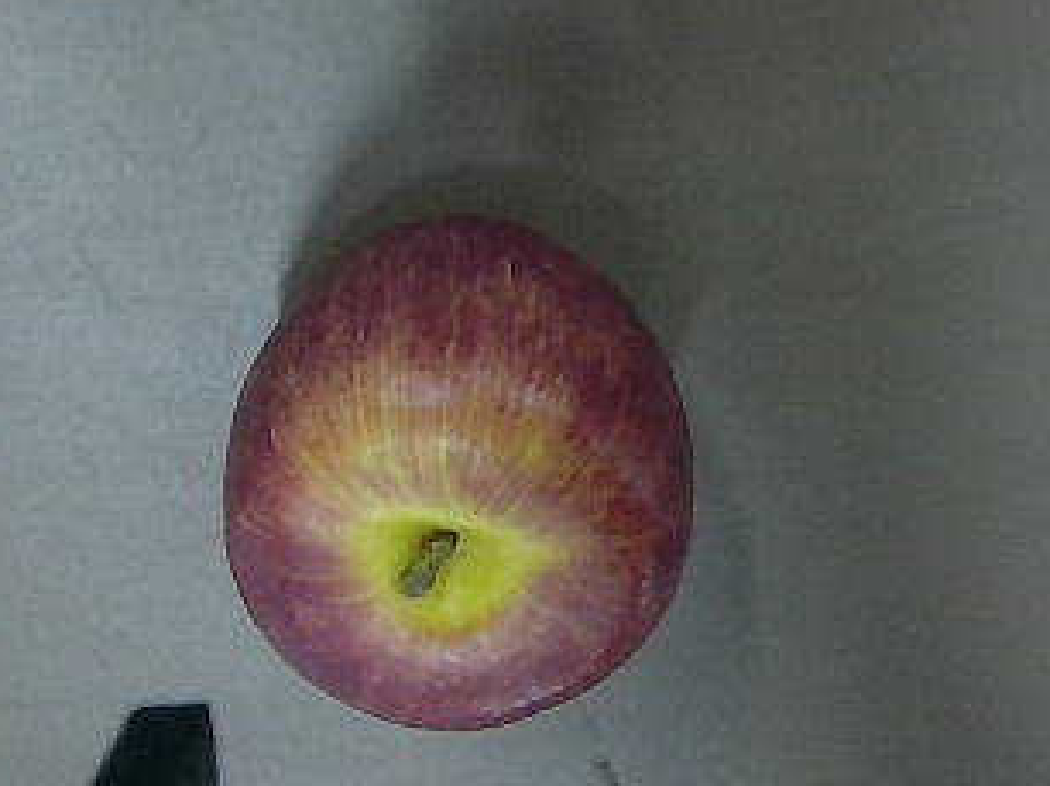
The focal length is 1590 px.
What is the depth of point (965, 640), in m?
0.327
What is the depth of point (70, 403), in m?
0.301
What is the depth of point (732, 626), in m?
0.324
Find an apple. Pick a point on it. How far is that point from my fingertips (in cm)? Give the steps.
Where the fingertips would meet: at (692, 731), depth ≈ 16.0 cm
Apple: at (454, 475), depth ≈ 24.5 cm
Ahead = object depth − fingertip depth = 24.5 − 16.0 = 8.5 cm
Right of the fingertips ≈ -3.0 cm
Down from the fingertips ≈ -0.9 cm
Distance = √(ahead² + right² + down²) = √(8.5² + (-3.0)² + (-0.9)²) = 9.1 cm
